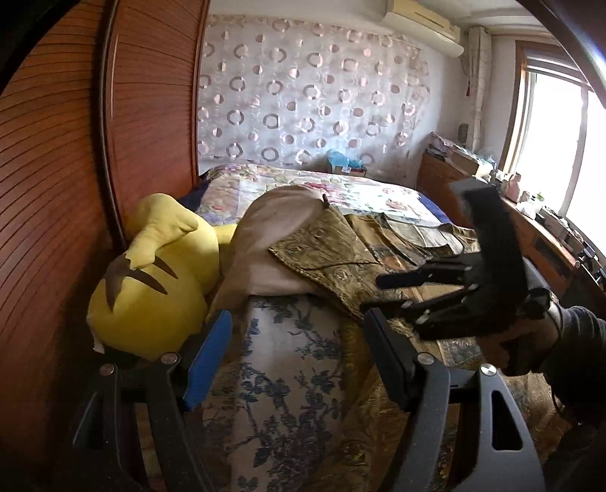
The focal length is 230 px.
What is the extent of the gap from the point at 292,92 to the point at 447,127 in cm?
165.7

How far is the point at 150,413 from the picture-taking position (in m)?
0.045

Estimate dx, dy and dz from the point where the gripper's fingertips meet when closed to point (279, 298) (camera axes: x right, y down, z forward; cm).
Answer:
(-1.8, 1.1, 11.3)

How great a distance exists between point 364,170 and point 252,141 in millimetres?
1033

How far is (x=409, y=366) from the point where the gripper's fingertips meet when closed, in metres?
0.074

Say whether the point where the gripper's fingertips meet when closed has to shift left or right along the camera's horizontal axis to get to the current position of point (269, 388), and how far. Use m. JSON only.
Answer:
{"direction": "left", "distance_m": 0.022}

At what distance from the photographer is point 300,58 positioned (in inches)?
57.49

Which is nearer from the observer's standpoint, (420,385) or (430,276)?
(420,385)

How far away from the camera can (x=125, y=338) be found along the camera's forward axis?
0.953 feet

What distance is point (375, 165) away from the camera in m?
2.094

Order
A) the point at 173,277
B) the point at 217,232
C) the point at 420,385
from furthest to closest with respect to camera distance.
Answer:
the point at 217,232
the point at 173,277
the point at 420,385

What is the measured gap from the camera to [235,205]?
3.039 ft

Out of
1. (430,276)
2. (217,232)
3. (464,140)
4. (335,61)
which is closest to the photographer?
(430,276)

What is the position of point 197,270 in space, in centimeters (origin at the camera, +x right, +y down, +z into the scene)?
(-21.0, 3.4, 46.6)

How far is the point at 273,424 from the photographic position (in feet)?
0.449

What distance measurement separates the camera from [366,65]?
59.11 inches

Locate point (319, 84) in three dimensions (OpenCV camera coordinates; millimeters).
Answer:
(199, -1468, 1629)

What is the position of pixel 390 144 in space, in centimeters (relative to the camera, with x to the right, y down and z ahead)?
(90.5, -107.2, 195.7)

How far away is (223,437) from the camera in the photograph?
13.2cm

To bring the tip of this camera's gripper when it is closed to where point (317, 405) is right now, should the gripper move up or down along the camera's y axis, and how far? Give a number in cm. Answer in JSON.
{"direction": "down", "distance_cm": 8.3}

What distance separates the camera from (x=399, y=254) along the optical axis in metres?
0.332

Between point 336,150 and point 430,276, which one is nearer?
point 430,276

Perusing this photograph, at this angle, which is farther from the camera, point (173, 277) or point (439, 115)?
point (439, 115)

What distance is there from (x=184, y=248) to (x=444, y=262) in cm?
45.3

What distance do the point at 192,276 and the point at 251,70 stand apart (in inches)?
75.56

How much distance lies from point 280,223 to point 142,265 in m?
0.257

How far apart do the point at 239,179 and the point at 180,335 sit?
39.49 inches
